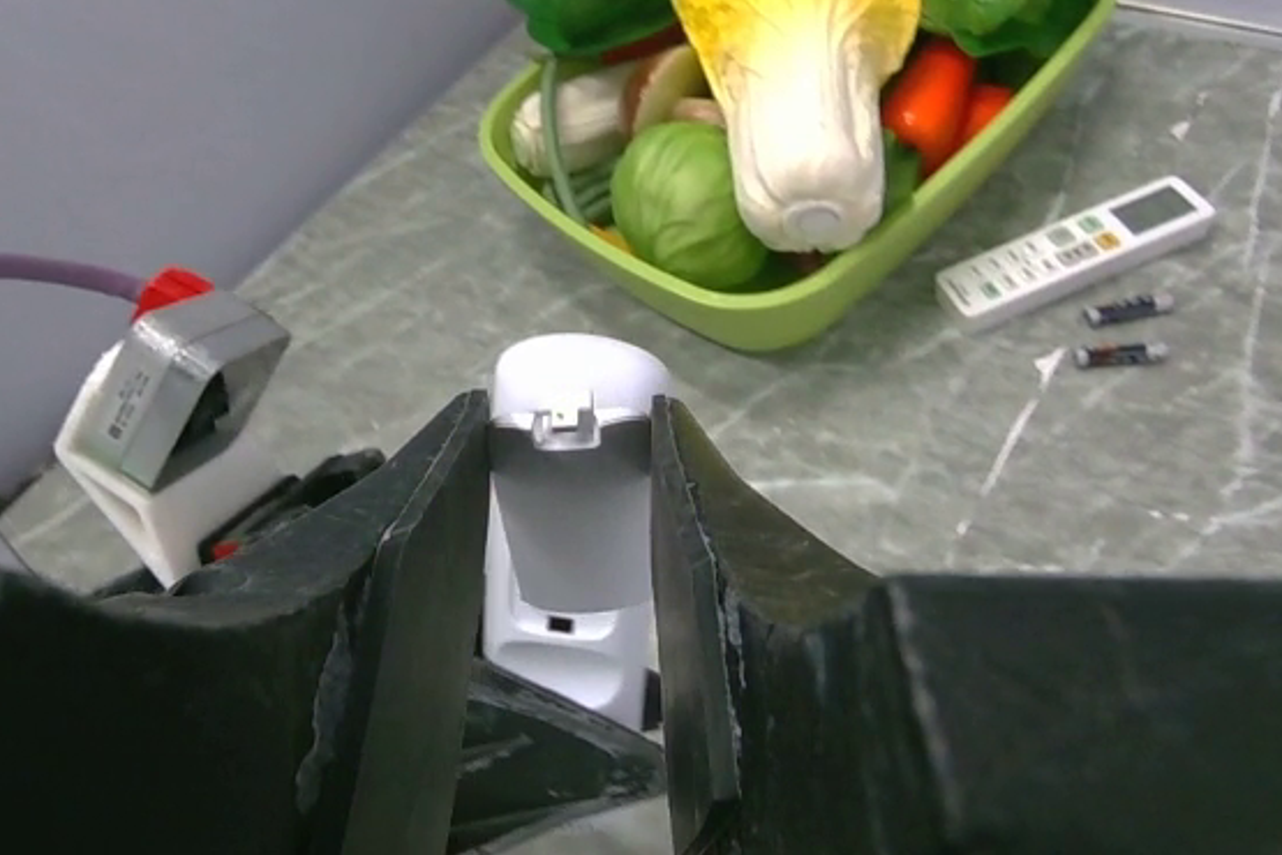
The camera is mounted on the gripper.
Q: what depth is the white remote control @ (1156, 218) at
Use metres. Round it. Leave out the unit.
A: 0.49
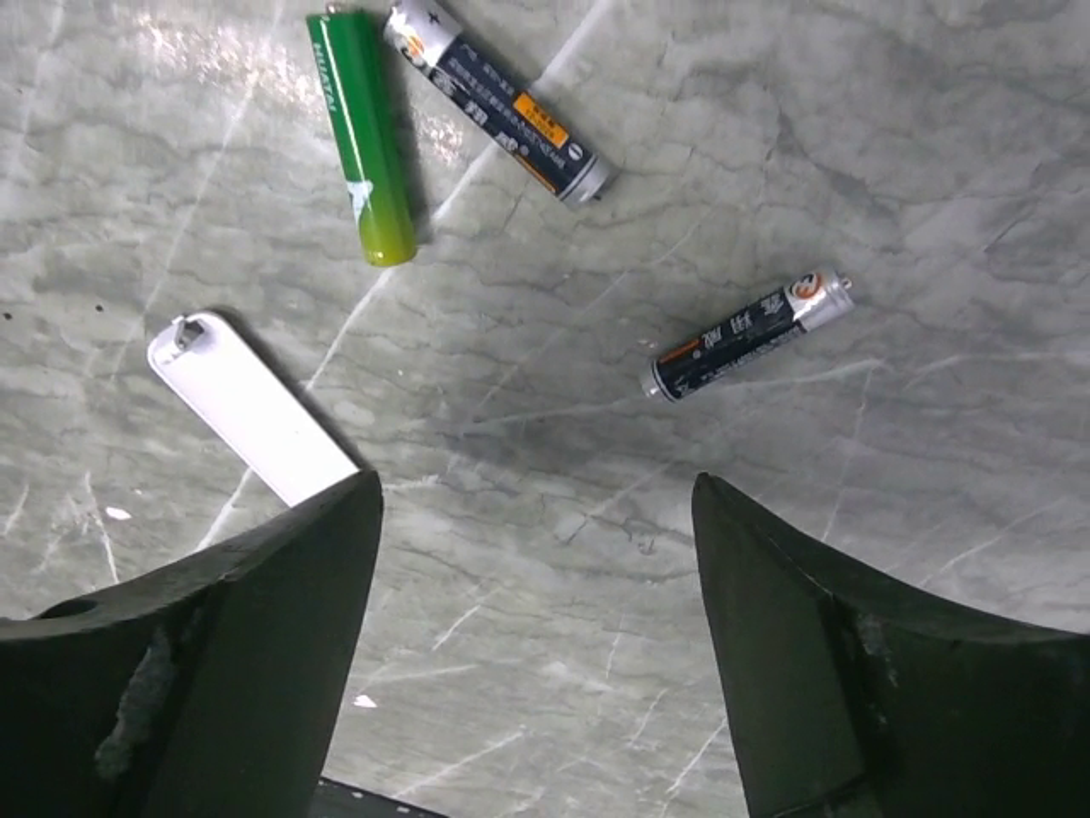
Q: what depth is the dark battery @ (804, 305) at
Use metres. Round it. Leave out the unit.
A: 0.12
